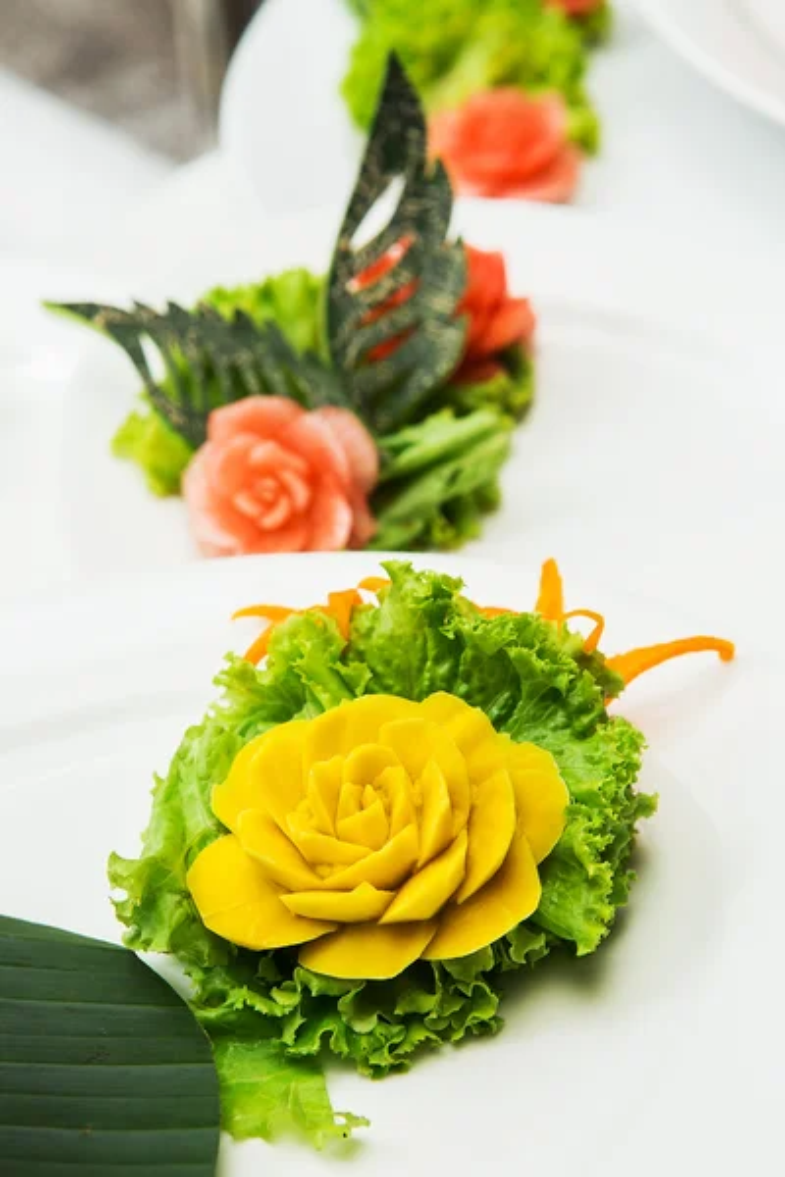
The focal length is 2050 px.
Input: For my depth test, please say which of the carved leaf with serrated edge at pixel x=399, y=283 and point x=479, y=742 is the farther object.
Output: The carved leaf with serrated edge at pixel x=399, y=283 is further.
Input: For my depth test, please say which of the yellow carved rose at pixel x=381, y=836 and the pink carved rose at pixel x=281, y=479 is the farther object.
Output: The pink carved rose is further.
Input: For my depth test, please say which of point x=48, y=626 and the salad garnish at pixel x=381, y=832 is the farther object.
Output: Point x=48, y=626 is further.
